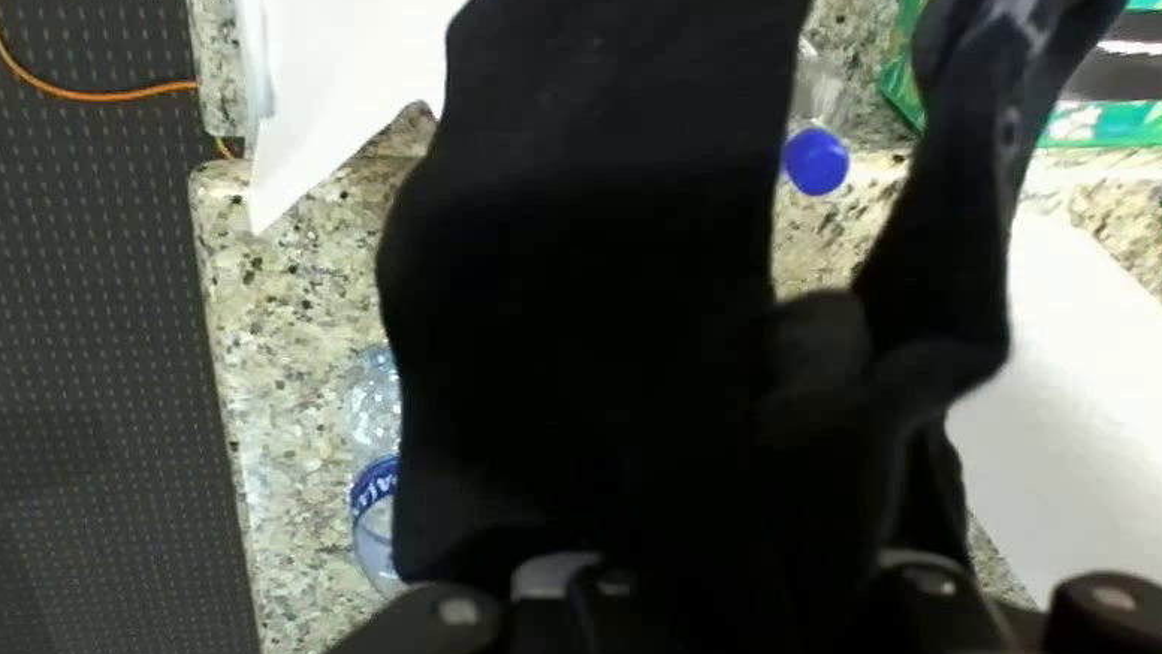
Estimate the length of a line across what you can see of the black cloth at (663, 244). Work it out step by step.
True span ≈ 8.0 cm
Edge pixels: (412, 173), (1007, 342)
Span in the image = √((1007 - 412)² + (342 - 173)²) = 619 px
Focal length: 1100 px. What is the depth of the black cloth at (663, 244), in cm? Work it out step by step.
Distance from the camera = focal length · true span / span in the image = 1100 · 8.0 / 619 = 14.2 cm
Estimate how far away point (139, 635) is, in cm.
227.2
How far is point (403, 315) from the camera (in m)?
0.156
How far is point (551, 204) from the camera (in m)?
0.142
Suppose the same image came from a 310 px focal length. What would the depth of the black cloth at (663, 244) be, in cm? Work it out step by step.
Distance from the camera = focal length · true span / span in the image = 310 · 8.0 / 619 = 4.0 cm
